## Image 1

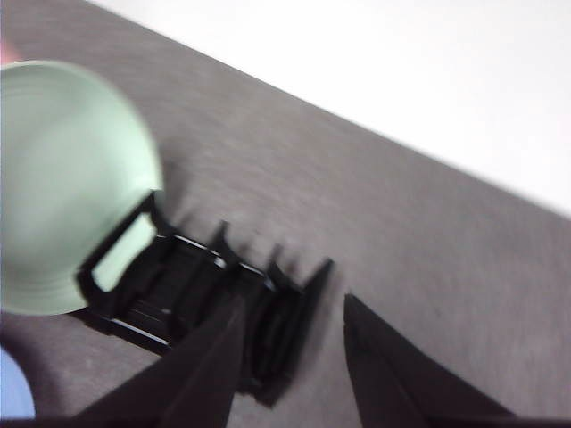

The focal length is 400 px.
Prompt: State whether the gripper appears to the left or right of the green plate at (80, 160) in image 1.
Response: right

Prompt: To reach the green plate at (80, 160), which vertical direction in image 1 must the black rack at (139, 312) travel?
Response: up

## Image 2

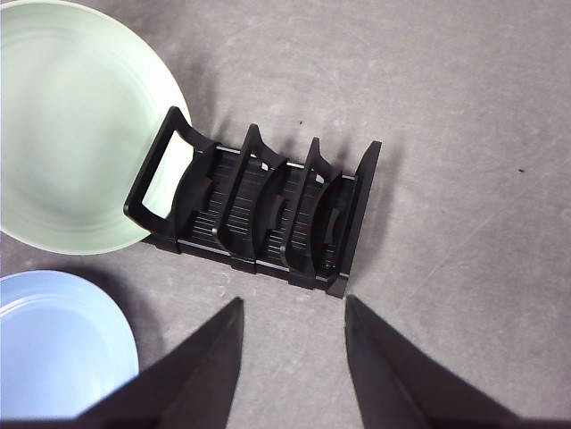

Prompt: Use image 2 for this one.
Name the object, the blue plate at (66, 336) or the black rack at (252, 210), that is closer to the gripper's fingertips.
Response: black rack

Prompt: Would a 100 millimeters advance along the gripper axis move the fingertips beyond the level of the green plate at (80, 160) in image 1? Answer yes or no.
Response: no

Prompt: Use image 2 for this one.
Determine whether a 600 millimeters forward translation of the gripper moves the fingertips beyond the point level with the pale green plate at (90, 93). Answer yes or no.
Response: yes

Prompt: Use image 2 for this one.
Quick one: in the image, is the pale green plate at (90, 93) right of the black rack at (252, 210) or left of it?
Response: left

